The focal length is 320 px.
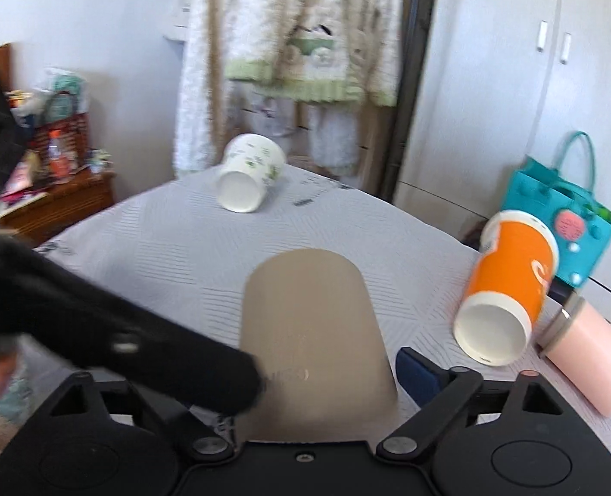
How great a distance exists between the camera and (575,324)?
0.182m

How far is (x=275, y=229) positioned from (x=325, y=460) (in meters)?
0.281

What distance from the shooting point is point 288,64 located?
660 mm

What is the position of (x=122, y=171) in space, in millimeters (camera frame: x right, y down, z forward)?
(-804, -359, 1228)

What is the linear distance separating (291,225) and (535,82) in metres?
0.815

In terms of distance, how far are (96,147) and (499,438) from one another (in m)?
1.449

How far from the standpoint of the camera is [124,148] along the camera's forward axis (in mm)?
1192

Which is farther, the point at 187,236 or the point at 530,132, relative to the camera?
the point at 530,132

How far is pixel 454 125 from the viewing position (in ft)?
2.659

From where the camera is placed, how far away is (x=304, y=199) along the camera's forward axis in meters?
0.379

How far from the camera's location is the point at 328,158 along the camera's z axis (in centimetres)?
106.9

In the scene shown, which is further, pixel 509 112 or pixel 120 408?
pixel 509 112

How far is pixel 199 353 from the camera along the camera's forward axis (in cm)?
6.8

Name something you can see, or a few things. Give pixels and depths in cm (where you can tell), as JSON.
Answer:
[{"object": "orange paper cup", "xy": [511, 290], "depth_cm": 19.1}, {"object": "white printed cup", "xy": [253, 178], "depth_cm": 31.7}, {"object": "pink tumbler", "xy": [593, 359]}, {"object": "wooden cabinet", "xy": [59, 204], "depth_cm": 77.2}, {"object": "teal bag", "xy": [559, 230], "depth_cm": 56.2}]

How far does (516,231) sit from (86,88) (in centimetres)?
132.1

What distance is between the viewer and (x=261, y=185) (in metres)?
0.326

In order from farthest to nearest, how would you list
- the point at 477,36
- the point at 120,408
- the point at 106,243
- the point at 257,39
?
the point at 477,36
the point at 257,39
the point at 106,243
the point at 120,408

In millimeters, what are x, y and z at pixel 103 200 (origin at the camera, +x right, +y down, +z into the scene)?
(-659, -172, 896)
